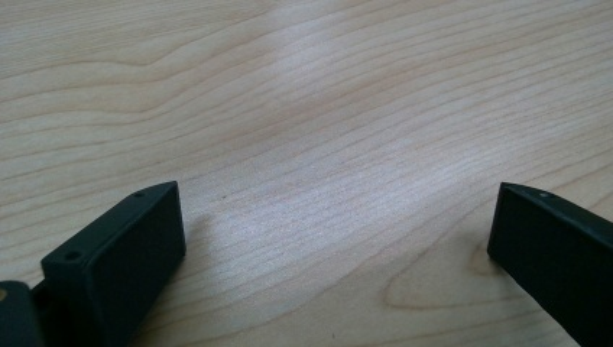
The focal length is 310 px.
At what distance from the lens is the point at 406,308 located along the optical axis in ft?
0.29

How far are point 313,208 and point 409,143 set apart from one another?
0.140ft

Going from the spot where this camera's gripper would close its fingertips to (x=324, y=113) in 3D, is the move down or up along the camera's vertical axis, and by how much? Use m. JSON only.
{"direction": "up", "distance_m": 0.030}

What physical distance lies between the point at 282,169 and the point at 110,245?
0.06 meters

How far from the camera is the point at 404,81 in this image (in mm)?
126

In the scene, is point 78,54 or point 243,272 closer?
point 243,272

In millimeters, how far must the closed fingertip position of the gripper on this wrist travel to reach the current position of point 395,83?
52

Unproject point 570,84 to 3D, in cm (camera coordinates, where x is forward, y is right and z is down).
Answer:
(12.5, 10.6, -3.6)

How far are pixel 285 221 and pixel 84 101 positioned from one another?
9.4 centimetres

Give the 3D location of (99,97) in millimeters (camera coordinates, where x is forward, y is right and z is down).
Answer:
(123, -82, -30)

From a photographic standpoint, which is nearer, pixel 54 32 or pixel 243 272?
pixel 243 272

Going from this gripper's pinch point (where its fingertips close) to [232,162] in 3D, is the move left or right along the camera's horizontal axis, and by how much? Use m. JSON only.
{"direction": "left", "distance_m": 0.036}

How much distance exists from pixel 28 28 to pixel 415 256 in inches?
7.45

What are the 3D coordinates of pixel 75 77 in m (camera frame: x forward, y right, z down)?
(0.128, -0.095, -0.040)

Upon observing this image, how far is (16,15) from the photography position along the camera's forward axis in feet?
0.48

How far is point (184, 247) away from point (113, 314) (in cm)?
3.3

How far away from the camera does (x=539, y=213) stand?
0.07 m

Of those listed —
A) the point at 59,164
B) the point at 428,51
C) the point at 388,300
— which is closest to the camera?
the point at 388,300

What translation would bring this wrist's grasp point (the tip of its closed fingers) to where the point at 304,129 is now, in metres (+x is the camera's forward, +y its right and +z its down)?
(0.002, -0.010, -0.024)

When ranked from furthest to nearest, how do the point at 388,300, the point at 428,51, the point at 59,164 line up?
the point at 428,51
the point at 59,164
the point at 388,300

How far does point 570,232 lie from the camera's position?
2.43 inches

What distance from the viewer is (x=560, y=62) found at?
0.13 metres

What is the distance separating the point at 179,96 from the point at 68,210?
0.06 m

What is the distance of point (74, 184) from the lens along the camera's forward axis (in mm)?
106

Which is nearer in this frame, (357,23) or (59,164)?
(59,164)

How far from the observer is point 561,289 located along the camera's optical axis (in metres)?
0.07

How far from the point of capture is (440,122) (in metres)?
0.12
